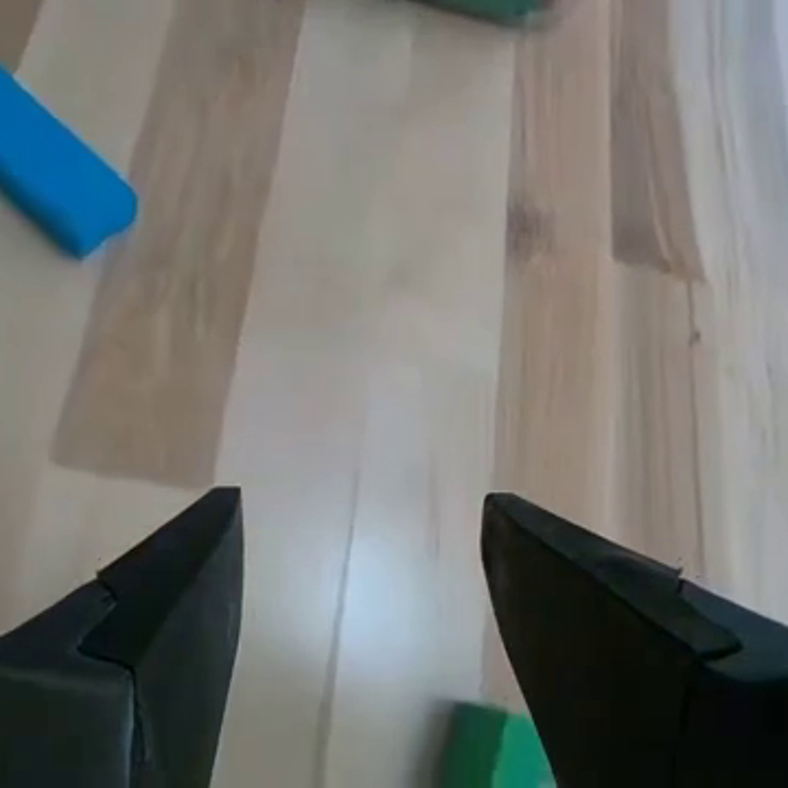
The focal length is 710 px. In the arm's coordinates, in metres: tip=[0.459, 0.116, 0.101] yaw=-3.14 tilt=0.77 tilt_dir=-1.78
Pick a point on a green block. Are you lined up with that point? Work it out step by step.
Green block: pixel (495, 756)
Going straight down, the gripper lands at: (274, 594)
Error right in the picture ≈ 0.053 m
Error up in the picture ≈ -0.041 m
Picture right, in the arm's axes = (cos(yaw), sin(yaw)) = (cos(-3.14), sin(-3.14)) = (-1.000, -0.002)
Picture up, in the arm's axes = (-sin(yaw), cos(yaw)) = (0.002, -1.000)
Move = error right × picture right + error up × picture up = 0.053 × (-1.000, -0.002) + (-0.041) × (0.002, -1.000) = (-0.053, 0.041) m
New position = tip + move = (0.459, 0.116) + (-0.053, 0.041) = (0.406, 0.157) m
Distance to move = √((-0.053)² + 0.041²) = 0.067 m
Lined up (within 0.02 m)? 0.067 ≥ 0.02, so no
